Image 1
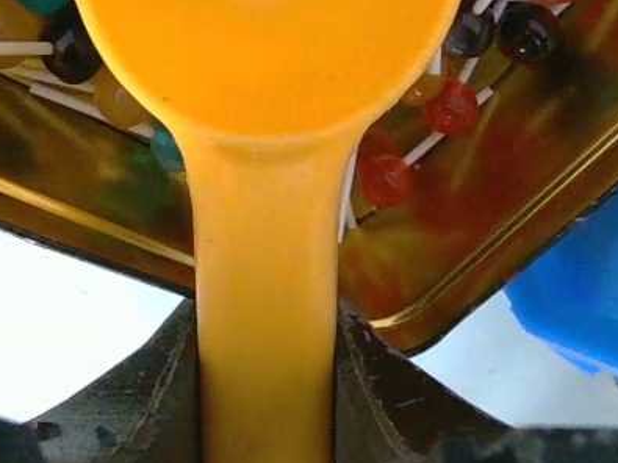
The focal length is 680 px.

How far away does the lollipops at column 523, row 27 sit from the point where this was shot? around 0.152 m
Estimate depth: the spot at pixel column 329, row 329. around 0.107 m
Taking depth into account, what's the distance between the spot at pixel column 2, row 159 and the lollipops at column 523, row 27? around 0.114 m
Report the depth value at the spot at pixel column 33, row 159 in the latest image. around 0.131 m
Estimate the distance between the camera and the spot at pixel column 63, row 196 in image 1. around 0.133 m
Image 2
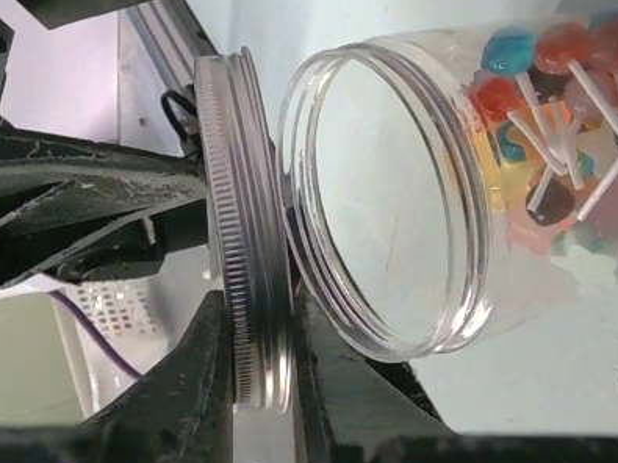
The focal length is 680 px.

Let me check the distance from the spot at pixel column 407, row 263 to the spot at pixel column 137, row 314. around 0.693 m
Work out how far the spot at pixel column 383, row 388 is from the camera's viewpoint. around 0.091 m
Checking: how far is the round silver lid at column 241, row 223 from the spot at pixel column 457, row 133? around 0.057 m
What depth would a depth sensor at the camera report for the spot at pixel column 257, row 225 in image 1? around 0.099 m
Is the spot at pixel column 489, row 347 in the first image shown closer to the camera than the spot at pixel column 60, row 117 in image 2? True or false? true
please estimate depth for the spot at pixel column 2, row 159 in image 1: around 0.127 m
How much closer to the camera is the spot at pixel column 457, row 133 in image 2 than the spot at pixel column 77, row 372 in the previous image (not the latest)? 0.073 m
